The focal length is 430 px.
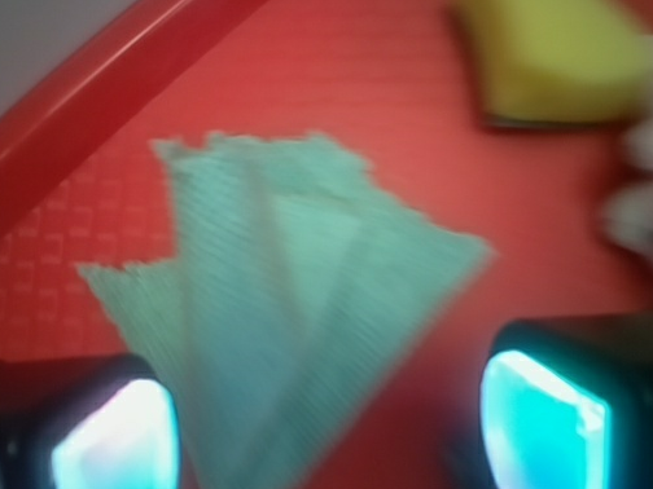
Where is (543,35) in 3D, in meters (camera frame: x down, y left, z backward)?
(-0.052, -0.054, -0.102)

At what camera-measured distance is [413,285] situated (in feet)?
0.381

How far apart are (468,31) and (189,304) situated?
11.2 centimetres

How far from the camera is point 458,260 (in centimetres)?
11.7

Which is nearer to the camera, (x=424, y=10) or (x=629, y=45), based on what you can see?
(x=629, y=45)

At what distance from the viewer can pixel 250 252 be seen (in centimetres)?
11.5

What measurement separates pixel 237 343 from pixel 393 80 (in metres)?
0.086

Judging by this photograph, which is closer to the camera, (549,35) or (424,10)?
(549,35)

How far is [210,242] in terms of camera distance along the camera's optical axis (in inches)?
4.52

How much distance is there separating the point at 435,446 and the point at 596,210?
0.081 meters

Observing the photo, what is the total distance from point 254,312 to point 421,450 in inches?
2.24

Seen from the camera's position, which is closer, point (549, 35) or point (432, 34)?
point (549, 35)

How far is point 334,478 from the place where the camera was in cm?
11.0

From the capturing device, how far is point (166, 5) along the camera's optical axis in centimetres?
11.9

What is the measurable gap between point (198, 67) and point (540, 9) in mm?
95

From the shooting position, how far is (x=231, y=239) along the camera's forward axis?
0.115 meters

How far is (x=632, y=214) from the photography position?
0.357ft

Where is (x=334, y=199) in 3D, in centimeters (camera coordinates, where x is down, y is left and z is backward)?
(-1.2, -0.2, -11.8)

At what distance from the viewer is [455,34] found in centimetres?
12.6

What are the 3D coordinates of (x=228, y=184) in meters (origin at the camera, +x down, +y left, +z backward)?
(-0.016, 0.027, -0.117)

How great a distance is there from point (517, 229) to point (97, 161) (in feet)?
0.394
